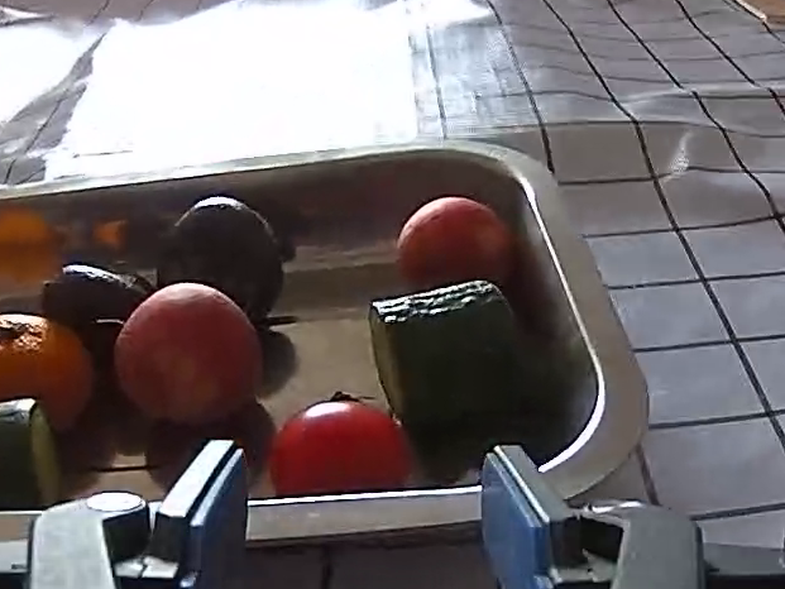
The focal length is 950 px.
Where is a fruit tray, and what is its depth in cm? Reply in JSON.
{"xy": [582, 262], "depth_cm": 26.3}
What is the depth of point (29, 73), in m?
0.58
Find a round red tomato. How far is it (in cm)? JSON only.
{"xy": [341, 446], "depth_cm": 21.4}
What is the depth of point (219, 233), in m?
0.30
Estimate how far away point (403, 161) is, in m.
0.33
